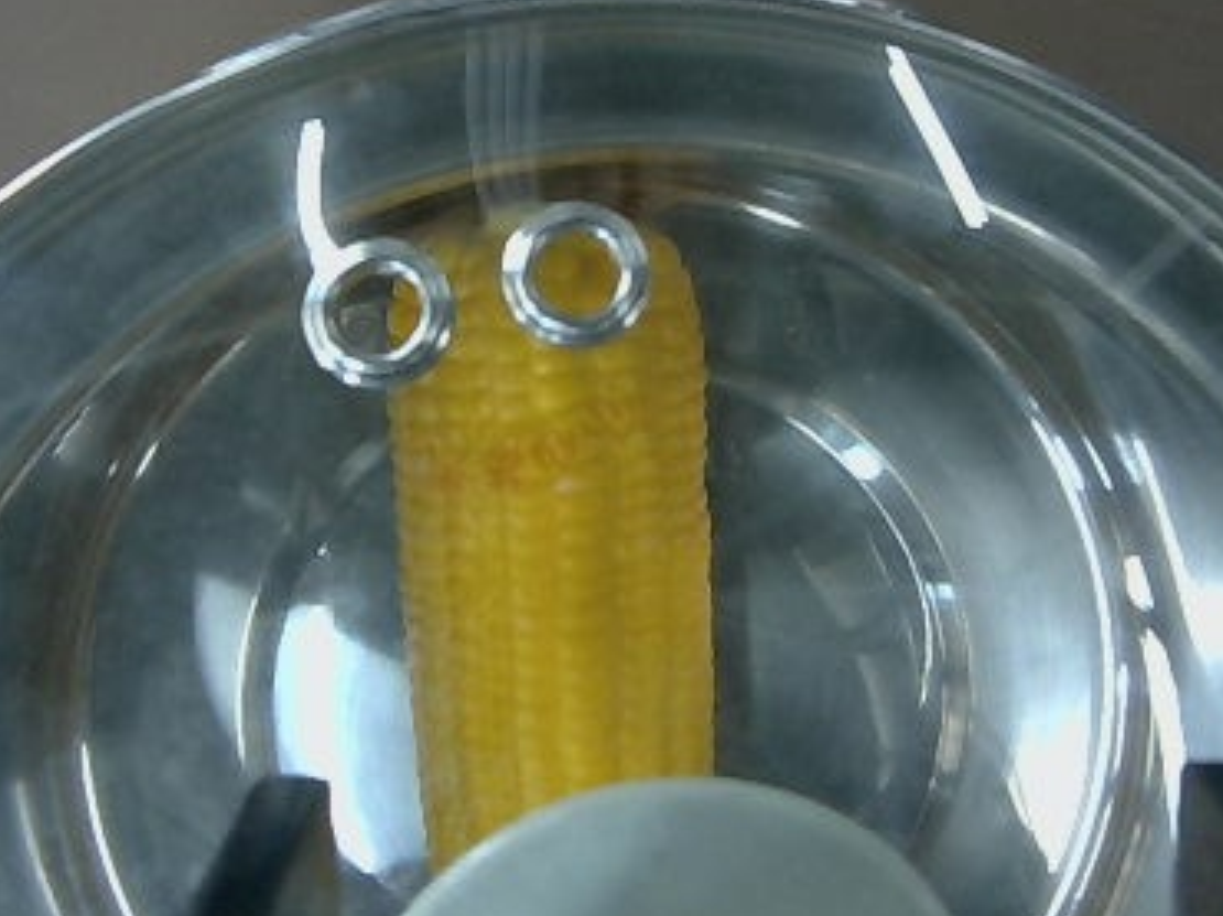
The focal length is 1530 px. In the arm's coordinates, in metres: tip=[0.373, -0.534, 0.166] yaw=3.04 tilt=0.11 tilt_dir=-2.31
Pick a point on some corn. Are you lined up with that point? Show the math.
Corn: at (553, 537)
Going straight down, the gripper lands at: (748, 812)
Gap right in the image ~ -0.020 m
Gap up in the image ~ 0.014 m
Image right, in the arm's axes = (cos(yaw), sin(yaw)) = (cos(3.04), sin(3.04)) = (-0.995, 0.101)
Image up, in the arm's axes = (-sin(yaw), cos(yaw)) = (-0.101, -0.995)
Move = gap right * image right + gap up * image up = -0.020 * (-0.995, 0.101) + 0.014 * (-0.101, -0.995) = (0.018, -0.016) m
New position = tip + move = (0.373, -0.534) + (0.018, -0.016) = (0.391, -0.550) m
Distance to move = sqrt(0.018**2 + (-0.016)**2) = 0.024 m
Lined up (within 0.02 m)? 0.024 >= 0.02, so no
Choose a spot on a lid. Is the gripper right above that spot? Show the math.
Lid: at (1092, 510)
Going straight down, the gripper lands at: (748, 812)
Gap right in the image ~ 0.072 m
Gap up in the image ~ 0.012 m
Image right, in the arm's axes = (cos(yaw), sin(yaw)) = (cos(3.04), sin(3.04)) = (-0.995, 0.101)
Image up, in the arm's axes = (-sin(yaw), cos(yaw)) = (-0.101, -0.995)
Move = gap right * image right + gap up * image up = 0.072 * (-0.995, 0.101) + 0.012 * (-0.101, -0.995) = (-0.073, -0.005) m
New position = tip + move = (0.373, -0.534) + (-0.073, -0.005) = (0.300, -0.539) m
Distance to move = sqrt((-0.073)**2 + (-0.005)**2) = 0.073 m
Lined up (within 0.02 m)? 0.073 >= 0.02, so no
